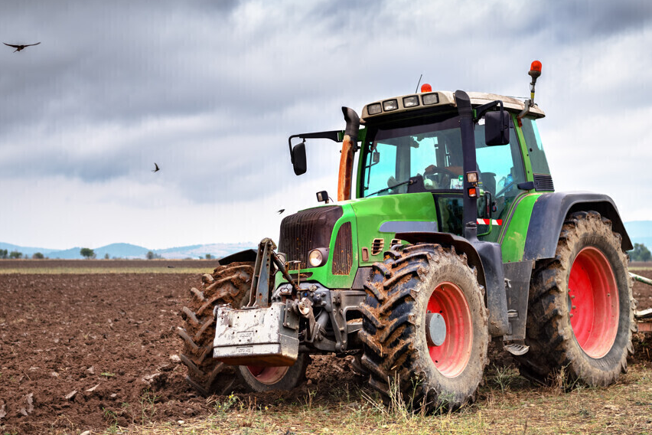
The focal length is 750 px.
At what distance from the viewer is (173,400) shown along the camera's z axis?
7.41m

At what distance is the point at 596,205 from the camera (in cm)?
916

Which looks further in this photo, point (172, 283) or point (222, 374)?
point (172, 283)

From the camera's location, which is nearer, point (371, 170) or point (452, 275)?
point (452, 275)

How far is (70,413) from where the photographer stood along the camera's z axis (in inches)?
273

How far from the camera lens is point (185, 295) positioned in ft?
70.3

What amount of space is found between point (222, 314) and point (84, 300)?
46.6ft

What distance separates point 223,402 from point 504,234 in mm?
3384

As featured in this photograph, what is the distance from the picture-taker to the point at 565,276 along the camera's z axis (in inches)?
314

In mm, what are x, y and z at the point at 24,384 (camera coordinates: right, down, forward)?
(-3253, 1799, 8069)

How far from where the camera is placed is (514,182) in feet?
27.3

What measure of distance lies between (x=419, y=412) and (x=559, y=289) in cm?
233

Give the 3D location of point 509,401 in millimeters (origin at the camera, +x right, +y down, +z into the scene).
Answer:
(1819, 1826, 7435)

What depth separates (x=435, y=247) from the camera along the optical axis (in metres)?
6.72

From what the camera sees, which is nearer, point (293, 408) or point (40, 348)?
point (293, 408)

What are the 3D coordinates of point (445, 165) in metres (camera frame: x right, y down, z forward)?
(1.25, -0.55, 7.85)

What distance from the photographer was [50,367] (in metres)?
9.19

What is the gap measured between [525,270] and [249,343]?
10.0 ft

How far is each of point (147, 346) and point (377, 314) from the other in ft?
19.6

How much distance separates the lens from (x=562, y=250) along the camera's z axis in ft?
26.4

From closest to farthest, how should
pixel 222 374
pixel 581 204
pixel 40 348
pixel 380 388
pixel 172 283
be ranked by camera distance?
pixel 380 388
pixel 222 374
pixel 581 204
pixel 40 348
pixel 172 283

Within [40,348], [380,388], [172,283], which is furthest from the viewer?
[172,283]

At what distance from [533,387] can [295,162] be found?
3.64 metres
